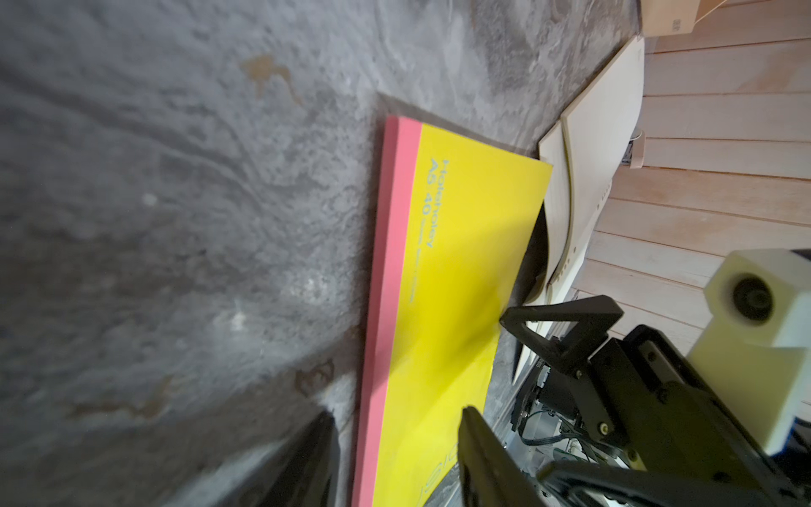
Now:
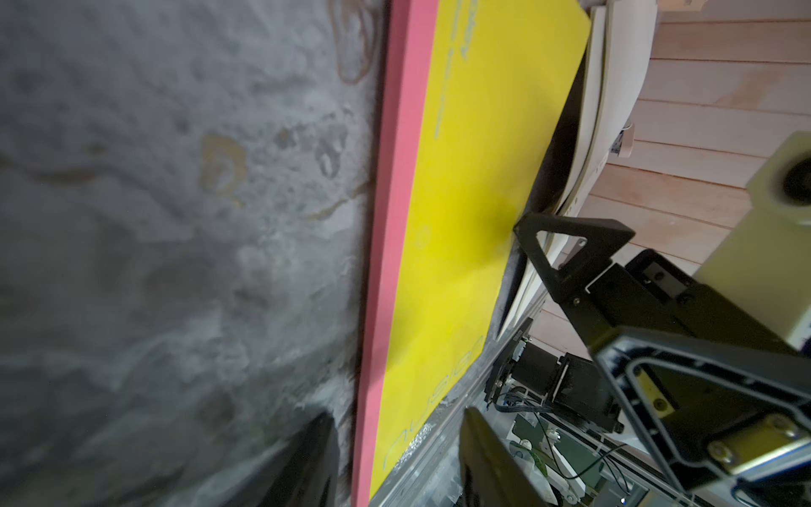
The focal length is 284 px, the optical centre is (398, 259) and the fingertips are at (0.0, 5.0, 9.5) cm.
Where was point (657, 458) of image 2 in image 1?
out of view
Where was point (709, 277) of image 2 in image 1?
[699, 363]
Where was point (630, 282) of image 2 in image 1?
[624, 361]
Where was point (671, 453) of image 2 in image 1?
out of view
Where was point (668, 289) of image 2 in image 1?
[659, 373]
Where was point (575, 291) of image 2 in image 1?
[577, 363]
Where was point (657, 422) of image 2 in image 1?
out of view
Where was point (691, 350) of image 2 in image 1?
[619, 484]
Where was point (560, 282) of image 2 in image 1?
[558, 357]
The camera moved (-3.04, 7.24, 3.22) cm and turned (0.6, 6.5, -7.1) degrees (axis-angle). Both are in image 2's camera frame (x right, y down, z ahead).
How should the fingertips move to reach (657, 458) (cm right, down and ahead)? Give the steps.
Same point in image 1: out of view, so can't triangulate
Depth by eye ≈ 11.7 cm
Right of the camera ≈ 10.7 cm
Down from the camera ≈ 7.7 cm
From the fingertips = (right, down, depth) - fingertips = (10.7, 7.7, 11.7) - (0.0, 5.0, 9.5) = (10.7, 2.7, 2.2) cm
Would closing now pinch that exact spot? no
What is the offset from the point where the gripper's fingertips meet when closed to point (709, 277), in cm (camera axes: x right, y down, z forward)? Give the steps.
Same point in image 1: (699, 363)
Lens distortion: small
With the camera's turn undone = (699, 363) rotated by (-0.6, -6.5, 7.1) degrees = (626, 387)
Shift in y = 387 - 277 = 110 px
Pixels from centre = 387 - 259 = 128 px
Depth = (focal length · move down - pixels from centre · move ahead) / shift = (284 · 7.24 - 128 · 3.22) / 110 = (2056.16 - 412.16) / 110 = 1644 / 110 = 14.9 cm
Right of the camera = (x - centre x) · depth / focal length = (709 - 398) · 14.9 / 284 = 16.3 cm
Down from the camera = (y - centre y) · depth / focal length = (277 - 259) · 14.9 / 284 = 0.9 cm
From the fingertips = (right, down, depth) - fingertips = (16.3, 0.9, 14.9) - (0.0, 5.0, 9.5) = (16.3, -4.1, 5.4) cm
Would closing now pinch that exact spot? no
